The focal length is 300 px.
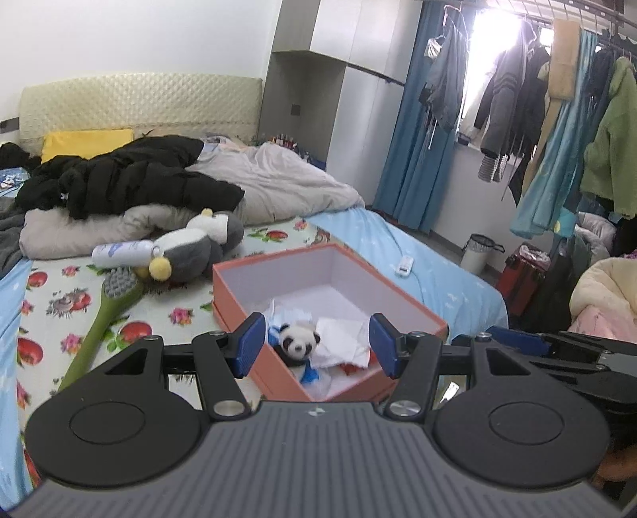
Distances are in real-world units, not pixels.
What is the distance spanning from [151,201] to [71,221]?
0.284m

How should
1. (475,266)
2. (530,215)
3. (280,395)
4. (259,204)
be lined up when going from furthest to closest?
(475,266) → (530,215) → (259,204) → (280,395)

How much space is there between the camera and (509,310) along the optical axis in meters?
1.634

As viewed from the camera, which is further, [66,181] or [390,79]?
[390,79]

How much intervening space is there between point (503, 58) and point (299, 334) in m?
1.543

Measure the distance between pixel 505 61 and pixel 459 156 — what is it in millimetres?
1328

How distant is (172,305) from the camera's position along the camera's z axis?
23.15 inches

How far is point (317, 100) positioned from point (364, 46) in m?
0.586

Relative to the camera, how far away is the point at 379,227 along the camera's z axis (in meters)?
1.170

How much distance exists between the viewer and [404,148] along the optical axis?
8.343ft

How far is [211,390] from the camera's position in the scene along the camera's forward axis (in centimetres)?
6.6

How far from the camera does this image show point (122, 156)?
2.754ft

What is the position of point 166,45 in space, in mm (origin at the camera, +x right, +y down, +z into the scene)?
(-1044, -1408, 1495)

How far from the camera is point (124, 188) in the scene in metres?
0.733

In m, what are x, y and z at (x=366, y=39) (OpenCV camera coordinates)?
(0.366, -1.582, 1.816)

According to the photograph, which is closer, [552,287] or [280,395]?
[280,395]

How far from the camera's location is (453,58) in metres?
1.296

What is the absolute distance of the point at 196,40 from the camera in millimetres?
1600

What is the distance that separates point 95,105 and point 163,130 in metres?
0.541

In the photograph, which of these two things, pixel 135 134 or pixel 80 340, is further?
pixel 135 134

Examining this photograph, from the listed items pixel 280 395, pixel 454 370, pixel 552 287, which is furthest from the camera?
pixel 552 287

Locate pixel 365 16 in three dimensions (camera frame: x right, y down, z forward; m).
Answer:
(0.349, -1.730, 1.694)

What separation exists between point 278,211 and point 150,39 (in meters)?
1.678
